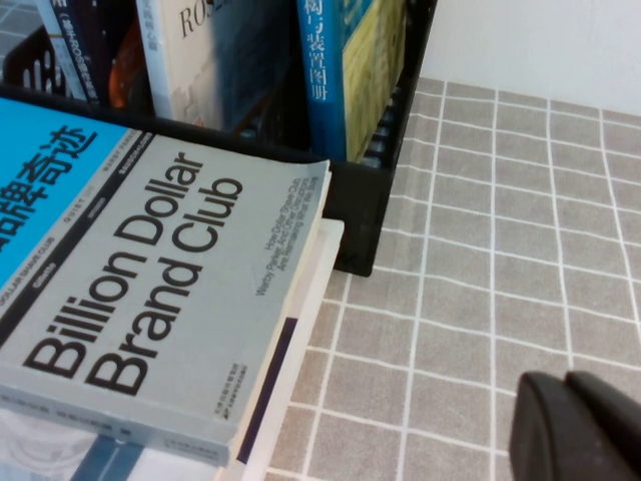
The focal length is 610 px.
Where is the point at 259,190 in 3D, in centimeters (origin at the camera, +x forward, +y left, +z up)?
(33.4, 3.2, 3.4)

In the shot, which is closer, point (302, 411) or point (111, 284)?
point (111, 284)

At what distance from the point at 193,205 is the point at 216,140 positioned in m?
0.053

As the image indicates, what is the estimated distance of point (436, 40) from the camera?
56.8cm

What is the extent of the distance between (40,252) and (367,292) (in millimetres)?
201

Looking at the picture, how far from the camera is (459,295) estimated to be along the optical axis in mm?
412

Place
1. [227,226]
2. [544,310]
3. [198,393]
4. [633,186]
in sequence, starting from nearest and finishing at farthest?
[198,393]
[227,226]
[544,310]
[633,186]

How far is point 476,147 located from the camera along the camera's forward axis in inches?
20.80

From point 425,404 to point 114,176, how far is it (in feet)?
0.709

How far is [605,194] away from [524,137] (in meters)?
0.087

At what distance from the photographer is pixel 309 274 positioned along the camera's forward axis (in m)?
0.348

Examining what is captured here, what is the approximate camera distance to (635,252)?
0.461 m

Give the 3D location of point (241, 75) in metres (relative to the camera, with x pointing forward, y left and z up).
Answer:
(0.467, 0.059, 0.136)

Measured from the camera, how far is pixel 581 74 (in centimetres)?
56.8

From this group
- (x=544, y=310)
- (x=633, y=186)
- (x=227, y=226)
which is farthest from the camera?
(x=633, y=186)

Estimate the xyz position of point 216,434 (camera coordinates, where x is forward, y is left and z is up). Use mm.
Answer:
(239, 40, -71)

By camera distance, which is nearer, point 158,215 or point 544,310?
point 158,215

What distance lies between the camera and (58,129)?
1.158 feet

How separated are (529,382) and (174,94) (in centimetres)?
32.4

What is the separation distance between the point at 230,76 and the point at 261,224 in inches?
7.11

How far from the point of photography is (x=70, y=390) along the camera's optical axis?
0.247m

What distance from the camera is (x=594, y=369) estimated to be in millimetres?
383
